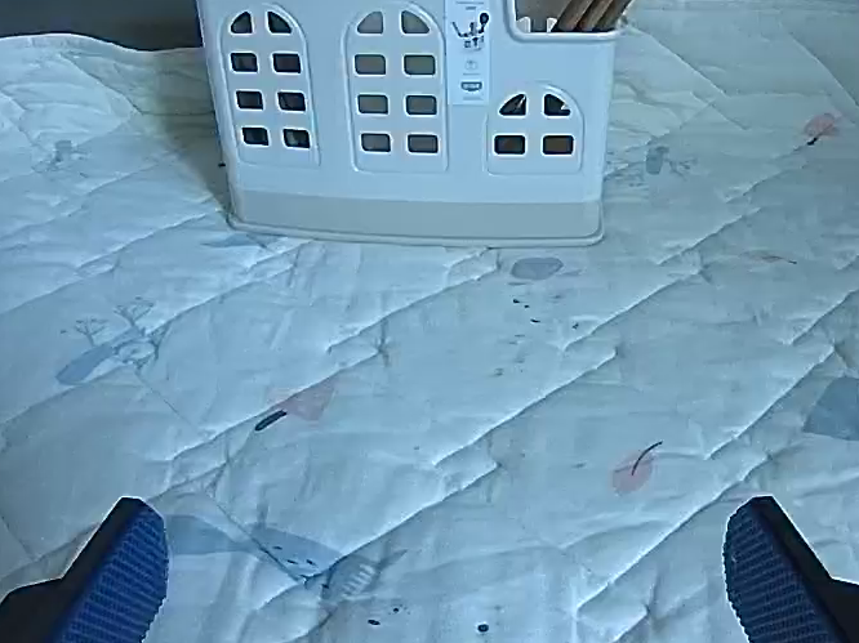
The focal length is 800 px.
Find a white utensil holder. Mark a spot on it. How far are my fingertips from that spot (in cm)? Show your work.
Where the fingertips would meet: pixel (446, 513), depth ≈ 12.9 cm
White utensil holder: pixel (388, 95), depth ≈ 34.7 cm
Ahead = object depth − fingertip depth = 34.7 − 12.9 = 21.8 cm
Right of the fingertips ≈ -2.4 cm
Down from the fingertips ≈ -12.5 cm
Straight-line distance = √(ahead² + right² + down²) = √(21.8² + (-2.4)² + (-12.5)²) = 25.2 cm
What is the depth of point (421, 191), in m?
0.374
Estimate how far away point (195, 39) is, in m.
0.494
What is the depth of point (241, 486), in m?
0.265
